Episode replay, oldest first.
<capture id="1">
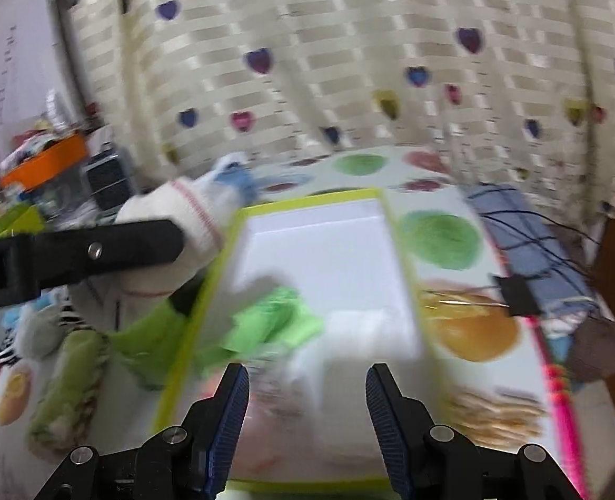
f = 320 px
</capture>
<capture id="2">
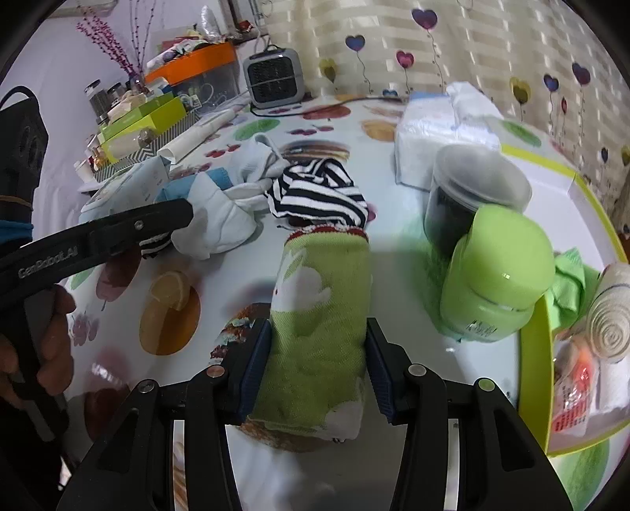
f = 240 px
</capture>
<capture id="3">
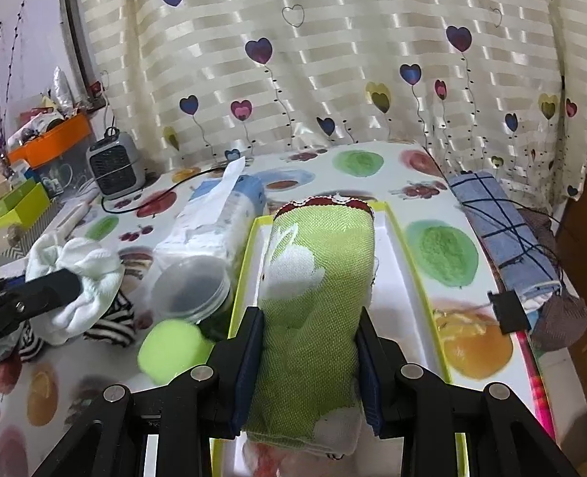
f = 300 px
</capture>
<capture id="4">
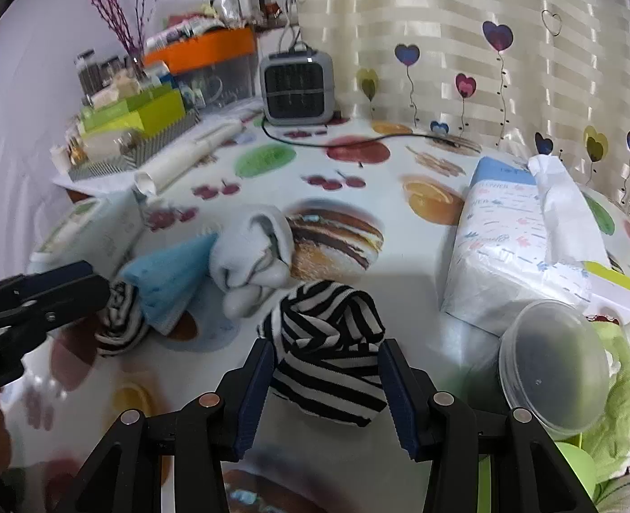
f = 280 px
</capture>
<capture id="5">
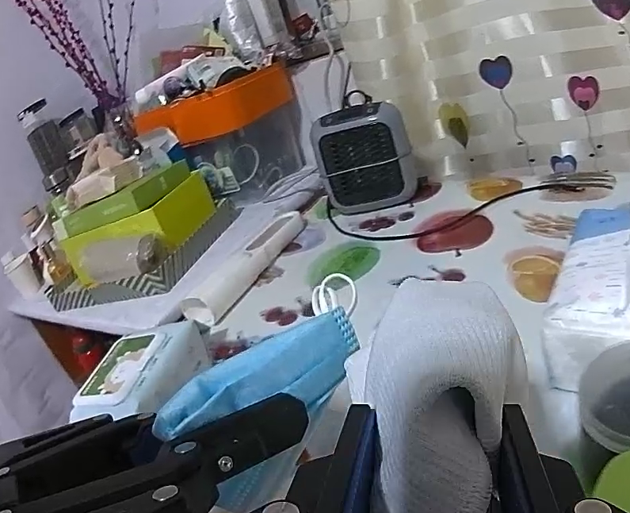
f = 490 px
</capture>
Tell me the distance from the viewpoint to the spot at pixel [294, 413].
It's roughly 6.4 in from the lens.
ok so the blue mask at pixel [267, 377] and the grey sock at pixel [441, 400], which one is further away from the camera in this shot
It would be the blue mask.
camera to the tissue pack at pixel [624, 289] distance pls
Its depth is about 9.0 in.
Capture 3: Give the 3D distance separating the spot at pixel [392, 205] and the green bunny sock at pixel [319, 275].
11.5 in
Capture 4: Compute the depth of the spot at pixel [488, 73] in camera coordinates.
The camera is 14.5 in from the spot at pixel [488, 73].
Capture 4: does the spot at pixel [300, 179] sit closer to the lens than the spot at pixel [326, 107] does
yes
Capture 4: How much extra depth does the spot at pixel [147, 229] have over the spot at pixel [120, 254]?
The spot at pixel [147, 229] sits 1.4 in further back.
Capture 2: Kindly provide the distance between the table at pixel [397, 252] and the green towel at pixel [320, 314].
Looks like 3.3 in.
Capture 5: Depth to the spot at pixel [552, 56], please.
Roughly 22.2 in from the viewpoint.
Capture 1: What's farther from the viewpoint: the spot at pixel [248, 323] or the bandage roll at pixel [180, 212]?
Probably the spot at pixel [248, 323].
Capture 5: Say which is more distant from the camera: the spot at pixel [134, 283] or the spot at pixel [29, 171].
I'd go with the spot at pixel [29, 171].
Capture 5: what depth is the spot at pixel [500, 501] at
It's 3.6 in away.
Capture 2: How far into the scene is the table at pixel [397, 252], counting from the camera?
Depth: 6.4 in.
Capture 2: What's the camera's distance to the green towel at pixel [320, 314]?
About 4.3 in from the camera.
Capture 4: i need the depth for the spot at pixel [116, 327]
6.1 in from the camera.
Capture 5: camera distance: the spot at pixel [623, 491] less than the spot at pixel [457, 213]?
yes
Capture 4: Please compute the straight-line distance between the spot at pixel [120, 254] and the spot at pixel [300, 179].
Just about 8.3 in.
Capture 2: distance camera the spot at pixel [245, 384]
Roughly 2.8 in.
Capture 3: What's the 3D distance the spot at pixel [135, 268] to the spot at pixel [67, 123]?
It comes to 24.0 in.
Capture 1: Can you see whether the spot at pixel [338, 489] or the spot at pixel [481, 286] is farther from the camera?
The spot at pixel [481, 286] is further.
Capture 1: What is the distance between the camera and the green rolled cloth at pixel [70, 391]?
Depth: 7.2 in.
